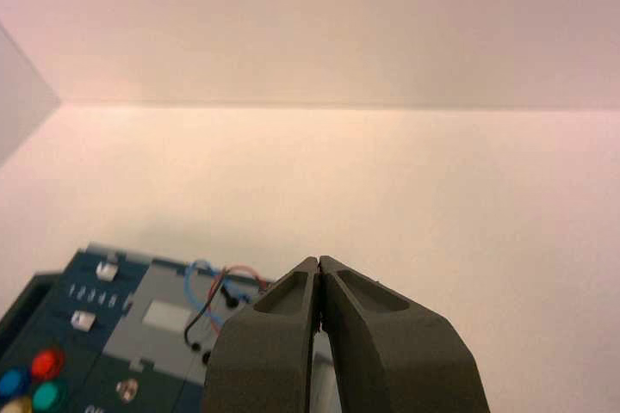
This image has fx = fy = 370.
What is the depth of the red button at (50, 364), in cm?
34.6
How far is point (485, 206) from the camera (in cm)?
48.2
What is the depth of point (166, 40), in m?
0.648
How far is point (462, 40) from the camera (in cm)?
52.4
